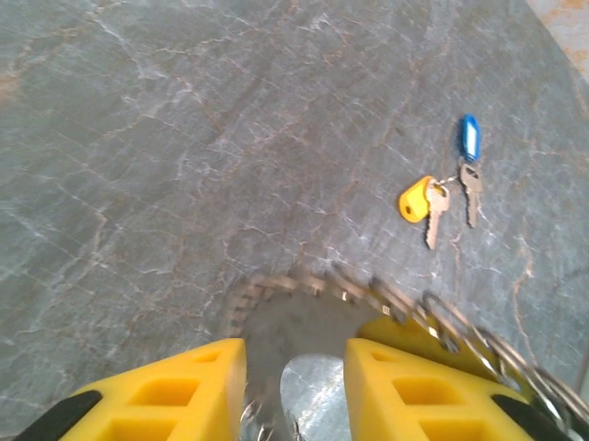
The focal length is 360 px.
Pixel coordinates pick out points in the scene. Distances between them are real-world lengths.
The distance separating the spot at pixel column 375, row 209 and the spot at pixel column 212, row 30 is roughly 6.0 inches.
The depth of the spot at pixel column 212, row 30 is 8.9 inches.
From where the picture was taken, the spot at pixel column 57, row 84 is about 6.8 inches away.
